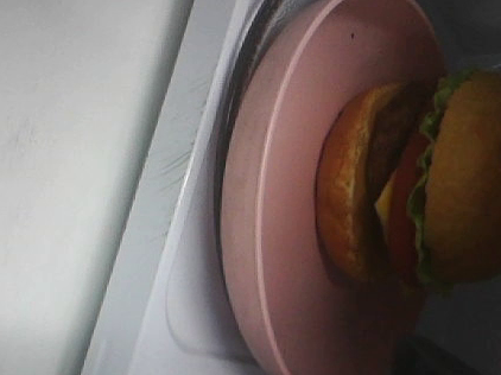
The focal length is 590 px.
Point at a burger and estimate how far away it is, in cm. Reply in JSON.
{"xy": [442, 176], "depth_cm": 26.0}
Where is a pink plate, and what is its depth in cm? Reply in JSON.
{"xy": [321, 332], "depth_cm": 31.8}
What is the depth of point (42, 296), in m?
0.259
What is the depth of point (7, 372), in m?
0.251
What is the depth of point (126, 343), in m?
0.215
